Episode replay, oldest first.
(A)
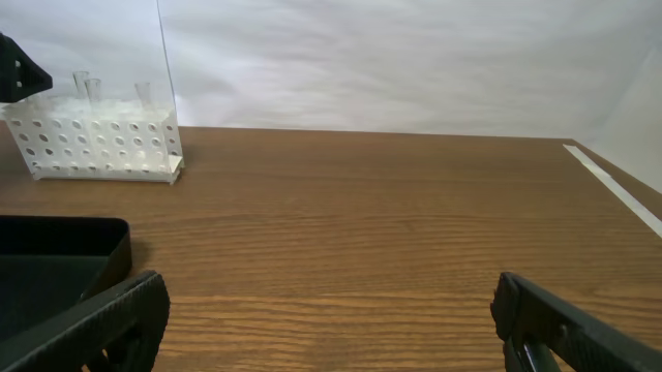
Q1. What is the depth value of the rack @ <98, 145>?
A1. About 42.6 cm.

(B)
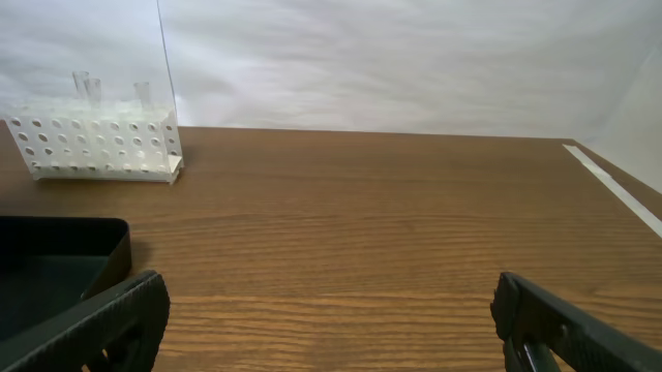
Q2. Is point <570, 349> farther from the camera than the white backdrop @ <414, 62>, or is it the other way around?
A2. The white backdrop @ <414, 62>.

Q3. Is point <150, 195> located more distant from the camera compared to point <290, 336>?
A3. Yep.

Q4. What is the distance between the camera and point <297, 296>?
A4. About 31.1 cm.

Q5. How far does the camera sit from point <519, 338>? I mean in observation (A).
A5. About 8.6 cm.

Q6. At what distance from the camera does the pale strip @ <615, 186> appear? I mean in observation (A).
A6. About 53.2 cm.

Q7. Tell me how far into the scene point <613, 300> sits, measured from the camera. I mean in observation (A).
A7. About 33.1 cm.

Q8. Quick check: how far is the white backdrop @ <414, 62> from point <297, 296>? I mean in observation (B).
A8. About 44.9 cm.

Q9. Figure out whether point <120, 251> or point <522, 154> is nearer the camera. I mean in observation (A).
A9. Point <120, 251>.

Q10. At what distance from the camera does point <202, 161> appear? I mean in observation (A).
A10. About 51.2 cm.

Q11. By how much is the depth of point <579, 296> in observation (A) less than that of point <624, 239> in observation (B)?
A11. 8.3 cm.

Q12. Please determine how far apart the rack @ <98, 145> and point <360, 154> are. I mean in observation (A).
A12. About 37.2 cm.

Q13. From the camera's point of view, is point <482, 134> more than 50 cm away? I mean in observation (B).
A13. Yep.

